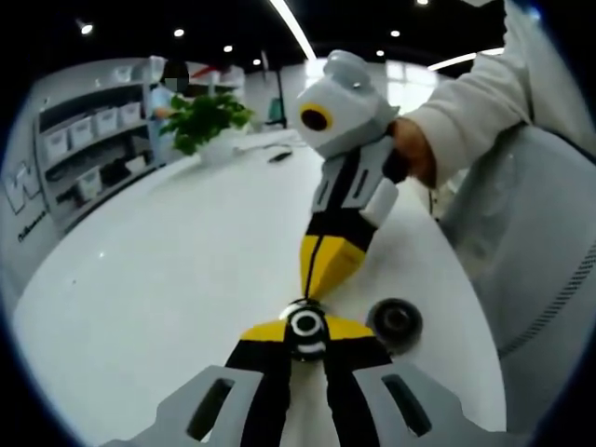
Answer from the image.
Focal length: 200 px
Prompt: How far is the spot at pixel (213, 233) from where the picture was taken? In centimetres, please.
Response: From the lens, the spot at pixel (213, 233) is about 26.2 centimetres away.

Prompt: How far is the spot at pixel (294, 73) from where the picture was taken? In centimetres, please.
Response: From the lens, the spot at pixel (294, 73) is about 395.7 centimetres away.

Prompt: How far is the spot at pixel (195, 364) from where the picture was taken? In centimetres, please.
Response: From the lens, the spot at pixel (195, 364) is about 10.7 centimetres away.

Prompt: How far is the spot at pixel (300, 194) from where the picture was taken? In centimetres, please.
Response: From the lens, the spot at pixel (300, 194) is about 34.6 centimetres away.

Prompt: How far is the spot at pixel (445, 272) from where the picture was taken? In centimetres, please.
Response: From the lens, the spot at pixel (445, 272) is about 16.3 centimetres away.

